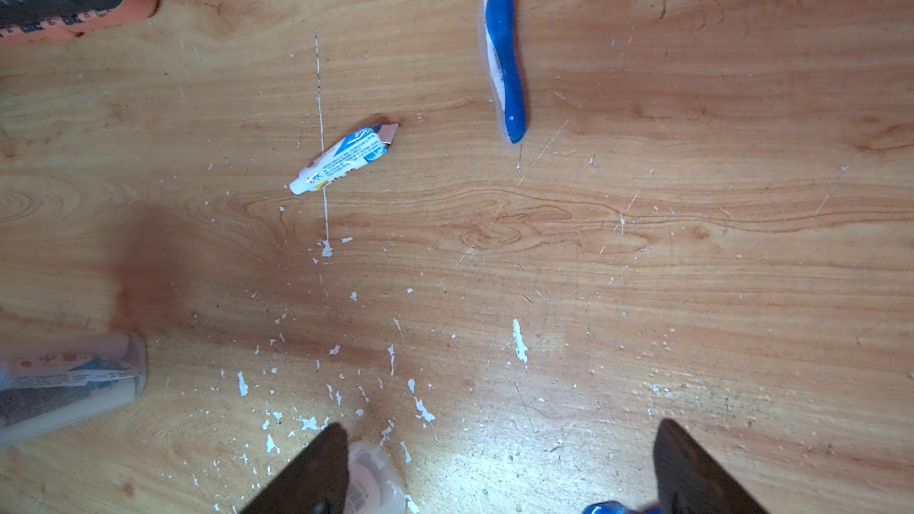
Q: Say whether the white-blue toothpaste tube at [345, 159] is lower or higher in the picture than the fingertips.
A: higher
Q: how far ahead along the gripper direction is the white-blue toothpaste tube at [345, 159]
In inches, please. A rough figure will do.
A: 8 inches
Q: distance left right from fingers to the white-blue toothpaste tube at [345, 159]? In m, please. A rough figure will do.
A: 0.12 meters left
